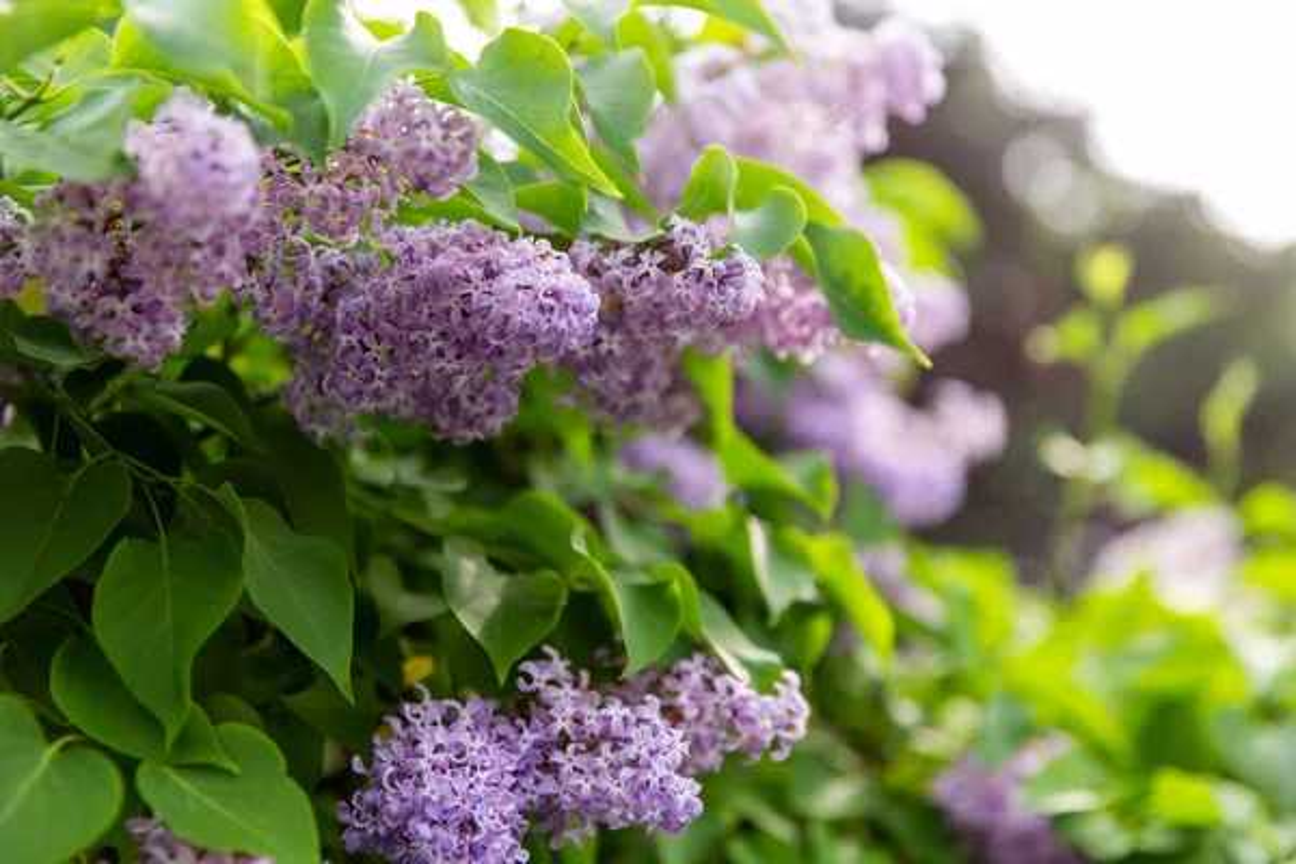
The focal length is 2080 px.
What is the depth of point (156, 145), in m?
0.664
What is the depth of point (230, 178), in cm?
65.4
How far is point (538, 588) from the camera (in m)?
0.853
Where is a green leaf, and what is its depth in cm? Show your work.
Position in the image: (165, 616)
Edges: (145, 707), (182, 543)
Span in the image = √((182 − 145)² + (707 − 543)²) = 168 px
Real span ≈ 5.9 cm
Depth = focal length × real span ÷ span in the image = 2080 × 5.9 ÷ 168 = 73.0 cm
